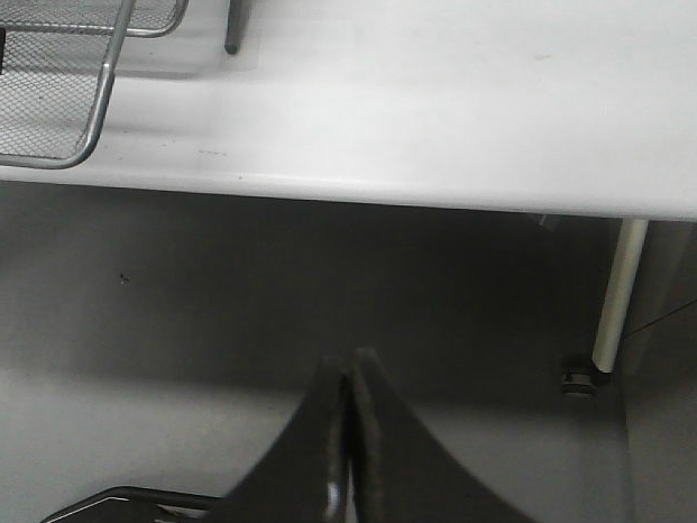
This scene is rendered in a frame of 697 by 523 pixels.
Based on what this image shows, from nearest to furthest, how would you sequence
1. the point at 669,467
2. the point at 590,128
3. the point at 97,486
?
the point at 590,128 < the point at 669,467 < the point at 97,486

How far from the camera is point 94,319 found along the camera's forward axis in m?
1.13

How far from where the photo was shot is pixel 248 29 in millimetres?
448

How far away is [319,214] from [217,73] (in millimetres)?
748

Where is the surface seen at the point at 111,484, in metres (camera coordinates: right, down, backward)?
(-0.432, 0.406, -1.025)

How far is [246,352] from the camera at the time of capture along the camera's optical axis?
43.07 inches

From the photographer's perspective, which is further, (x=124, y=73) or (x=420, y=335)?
(x=420, y=335)

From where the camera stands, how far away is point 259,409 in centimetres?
106.1

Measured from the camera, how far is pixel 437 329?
3.584ft

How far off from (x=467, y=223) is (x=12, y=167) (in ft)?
2.97

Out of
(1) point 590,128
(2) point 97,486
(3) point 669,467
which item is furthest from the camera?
(2) point 97,486

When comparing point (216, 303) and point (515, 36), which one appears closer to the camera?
point (515, 36)

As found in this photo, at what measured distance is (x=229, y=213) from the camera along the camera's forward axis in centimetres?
118.9

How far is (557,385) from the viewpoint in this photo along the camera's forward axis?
3.438 ft

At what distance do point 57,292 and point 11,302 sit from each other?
95mm

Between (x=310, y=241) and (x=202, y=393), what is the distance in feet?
1.21

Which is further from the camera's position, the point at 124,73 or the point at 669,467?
the point at 669,467

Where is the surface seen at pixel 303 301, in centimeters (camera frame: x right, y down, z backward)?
(-9.1, 8.1, -112.1)

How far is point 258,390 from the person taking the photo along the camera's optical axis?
107.2cm

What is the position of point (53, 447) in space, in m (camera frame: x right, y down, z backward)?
(-0.552, 0.347, -1.048)

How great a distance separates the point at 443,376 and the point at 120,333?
0.65 metres

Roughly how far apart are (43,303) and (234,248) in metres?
0.40

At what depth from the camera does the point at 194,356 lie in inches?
43.14
